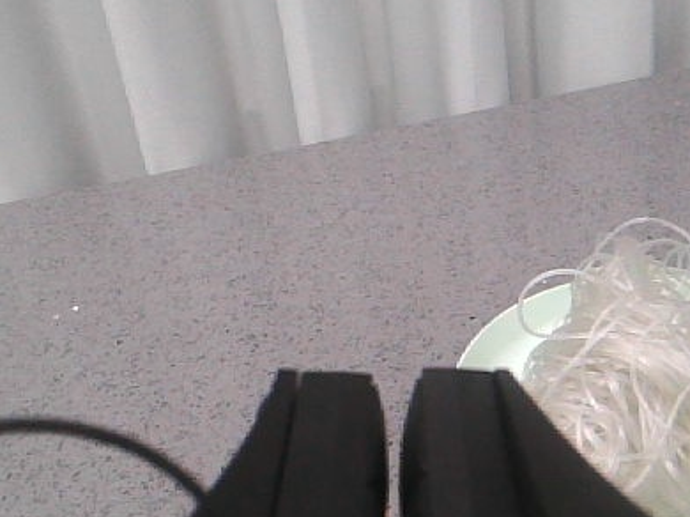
The picture puts the spot at pixel (62, 316) at a depth of 0.56 metres.
Of the spot at pixel (462, 342) and the spot at pixel (375, 25), nearest the camera position is the spot at pixel (462, 342).
Seen from the camera, the spot at pixel (260, 123) lies at a depth of 0.74 metres.
The spot at pixel (430, 15) is at a depth of 0.69 metres.
